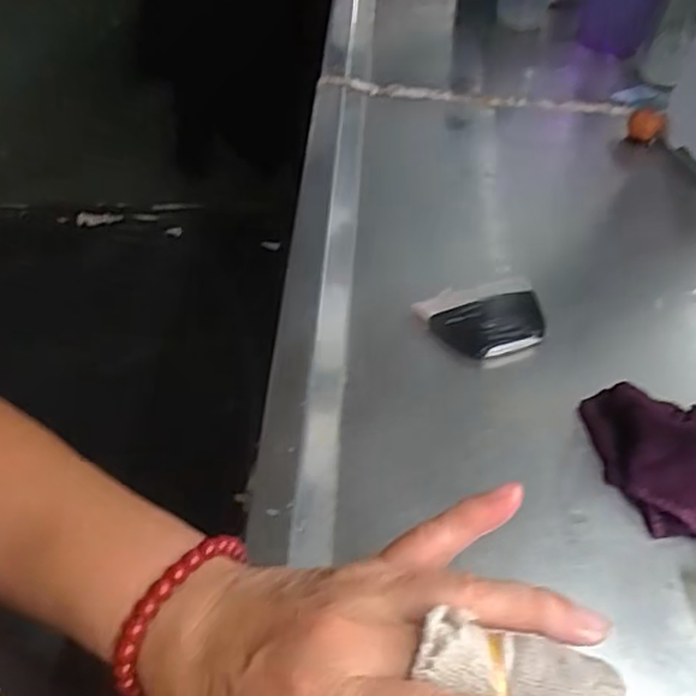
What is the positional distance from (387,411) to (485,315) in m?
0.100

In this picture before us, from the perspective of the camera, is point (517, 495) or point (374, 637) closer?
point (374, 637)

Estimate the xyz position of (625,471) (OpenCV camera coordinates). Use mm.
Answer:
(154, 69, 375)

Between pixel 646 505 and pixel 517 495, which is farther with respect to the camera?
pixel 646 505

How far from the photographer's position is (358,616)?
22.2 cm

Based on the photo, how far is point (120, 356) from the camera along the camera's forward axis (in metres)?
0.942

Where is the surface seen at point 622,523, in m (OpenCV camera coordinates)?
(0.150, 0.096, 0.367)

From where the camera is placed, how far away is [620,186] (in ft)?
1.918

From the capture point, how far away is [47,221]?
115.2 centimetres

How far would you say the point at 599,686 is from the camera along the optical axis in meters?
0.206

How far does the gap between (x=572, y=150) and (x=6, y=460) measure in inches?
19.88

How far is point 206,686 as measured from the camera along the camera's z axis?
0.227 m

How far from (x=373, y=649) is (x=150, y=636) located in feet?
0.282

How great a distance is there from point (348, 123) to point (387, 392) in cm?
31.6

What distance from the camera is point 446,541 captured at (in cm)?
24.6

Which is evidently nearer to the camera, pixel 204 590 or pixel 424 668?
pixel 424 668

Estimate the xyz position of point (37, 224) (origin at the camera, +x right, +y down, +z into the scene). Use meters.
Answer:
(-0.480, -0.191, 1.156)

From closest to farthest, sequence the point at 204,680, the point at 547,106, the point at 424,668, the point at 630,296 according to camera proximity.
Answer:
the point at 424,668 → the point at 204,680 → the point at 630,296 → the point at 547,106

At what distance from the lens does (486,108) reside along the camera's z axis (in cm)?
65.0

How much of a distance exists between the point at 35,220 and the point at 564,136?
0.862 m

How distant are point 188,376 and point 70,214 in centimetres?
39.8

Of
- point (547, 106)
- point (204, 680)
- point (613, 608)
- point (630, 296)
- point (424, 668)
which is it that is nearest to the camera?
point (424, 668)

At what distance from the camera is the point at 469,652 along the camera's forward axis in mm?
208
